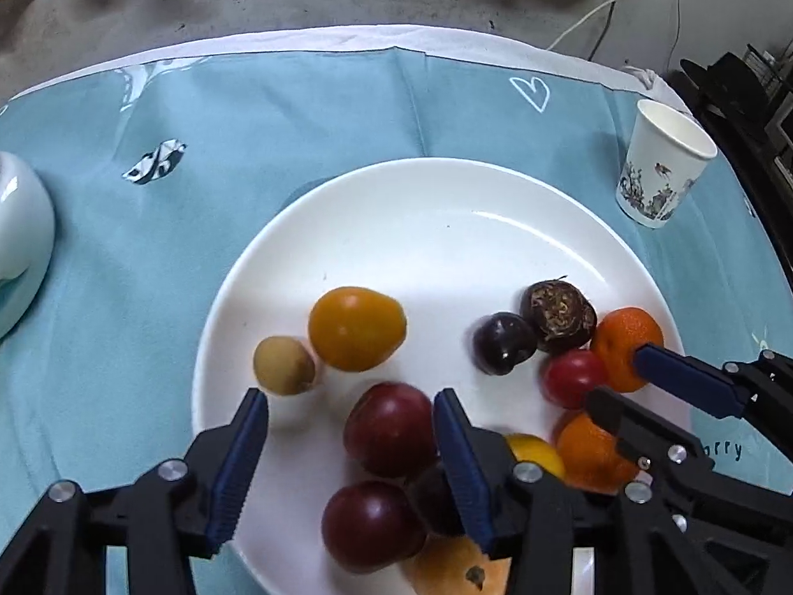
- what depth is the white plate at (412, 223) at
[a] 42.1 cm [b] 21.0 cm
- [b]
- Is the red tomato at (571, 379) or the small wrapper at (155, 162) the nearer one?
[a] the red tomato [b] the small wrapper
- [a]
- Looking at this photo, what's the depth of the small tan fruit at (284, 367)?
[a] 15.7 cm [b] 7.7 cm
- [a]
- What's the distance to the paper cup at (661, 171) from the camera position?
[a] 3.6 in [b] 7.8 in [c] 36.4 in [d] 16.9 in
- [b]
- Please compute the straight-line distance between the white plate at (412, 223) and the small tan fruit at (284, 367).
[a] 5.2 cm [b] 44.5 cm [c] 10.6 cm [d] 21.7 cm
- [c]
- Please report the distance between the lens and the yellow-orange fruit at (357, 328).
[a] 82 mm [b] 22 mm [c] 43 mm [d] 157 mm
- [d]
